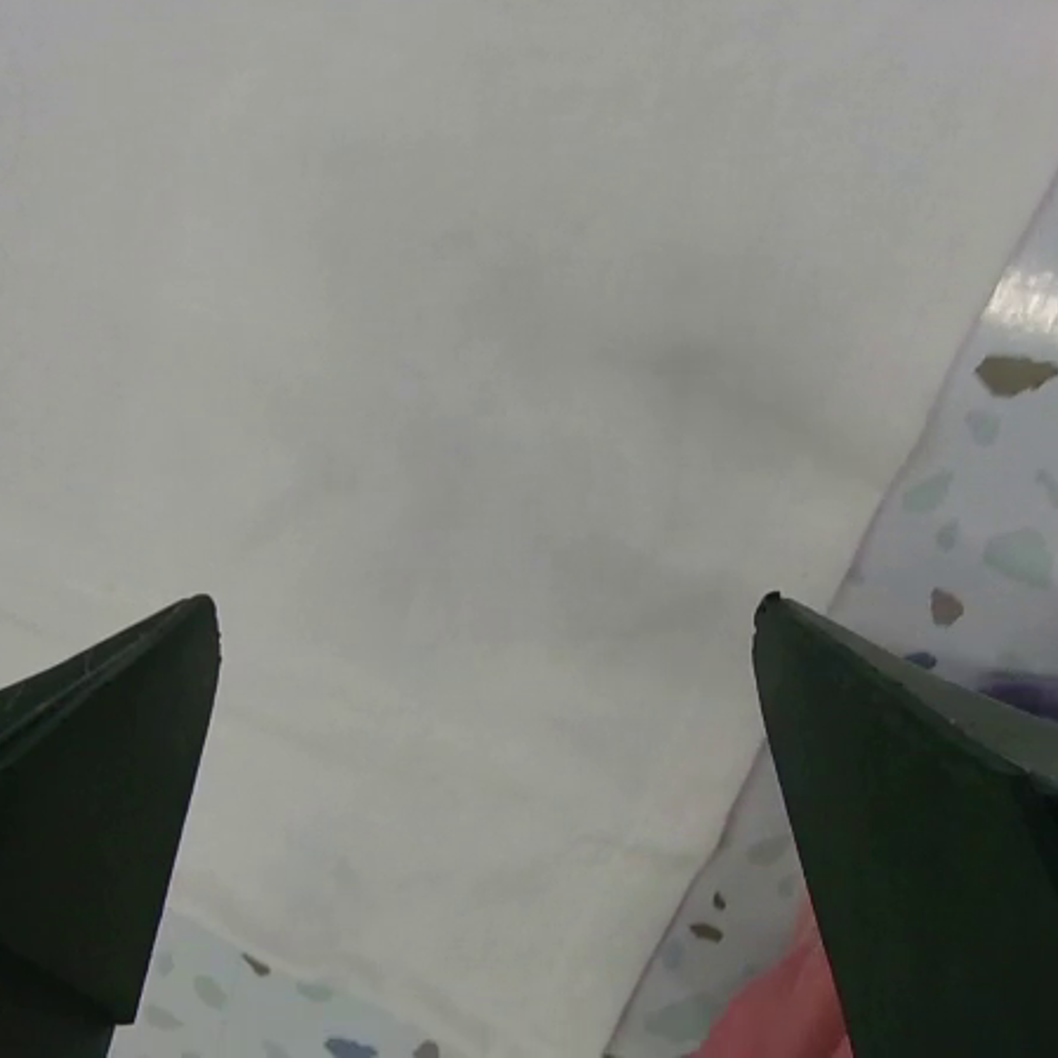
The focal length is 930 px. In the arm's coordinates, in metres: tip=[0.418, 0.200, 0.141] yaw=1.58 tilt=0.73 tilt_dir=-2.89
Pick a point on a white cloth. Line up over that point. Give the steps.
White cloth: pixel (477, 305)
Where the gripper would land: (579, 495)
Gap right in the image ~ -0.030 m
Gap up in the image ~ 0.053 m
Image right, in the arm's axes = (cos(yaw), sin(yaw)) = (cos(1.58), sin(1.58)) = (-0.009, 1.000)
Image up, in the arm's axes = (-sin(yaw), cos(yaw)) = (-1.000, -0.009)
Move = gap right * image right + gap up * image up = -0.030 * (-0.009, 1.000) + 0.053 * (-1.000, -0.009) = (-0.053, -0.030) m
Target = tip + move = (0.418, 0.200) + (-0.053, -0.030) = (0.365, 0.170) m
Distance to move = sqrt((-0.053)**2 + (-0.030)**2) = 0.061 m
Lined up before moving (within 0.02 m)? 0.061 >= 0.02, so no
